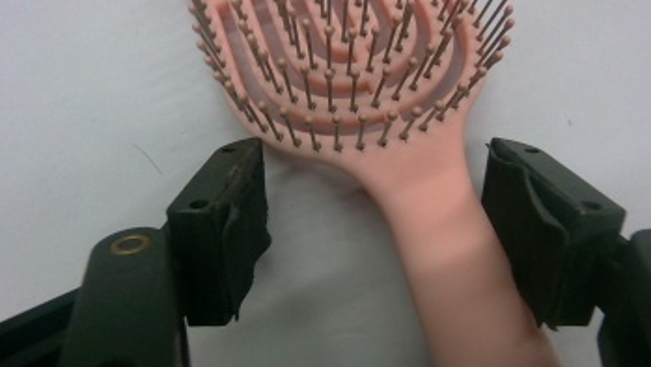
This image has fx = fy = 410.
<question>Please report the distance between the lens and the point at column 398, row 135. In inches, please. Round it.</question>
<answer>Roughly 4 in</answer>
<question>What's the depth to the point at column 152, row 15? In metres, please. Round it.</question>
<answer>Roughly 0.12 m</answer>
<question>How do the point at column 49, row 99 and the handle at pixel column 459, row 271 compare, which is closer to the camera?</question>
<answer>The handle at pixel column 459, row 271</answer>
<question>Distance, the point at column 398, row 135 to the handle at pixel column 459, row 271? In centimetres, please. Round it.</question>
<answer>Roughly 4 cm</answer>
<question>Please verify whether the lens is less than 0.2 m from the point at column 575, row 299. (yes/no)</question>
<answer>Yes</answer>
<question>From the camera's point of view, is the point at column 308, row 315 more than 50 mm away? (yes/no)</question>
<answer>Yes</answer>
